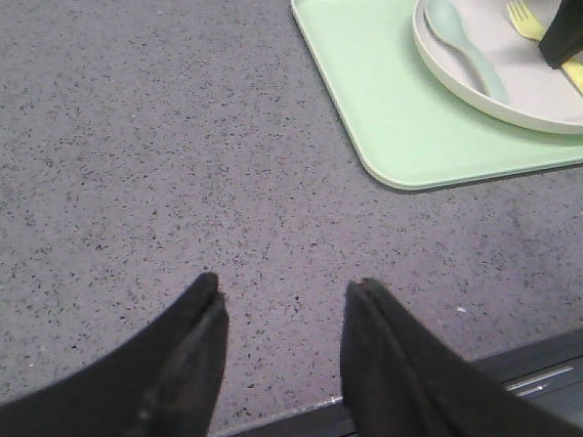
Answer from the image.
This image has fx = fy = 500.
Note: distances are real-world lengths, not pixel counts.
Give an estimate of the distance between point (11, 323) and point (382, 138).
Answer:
Close to 28.1 centimetres.
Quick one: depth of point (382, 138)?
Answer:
39.7 centimetres.
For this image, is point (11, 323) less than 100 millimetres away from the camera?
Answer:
No.
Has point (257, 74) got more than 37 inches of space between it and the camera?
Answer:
No.
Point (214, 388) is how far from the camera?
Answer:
It's roughly 10.5 centimetres from the lens.
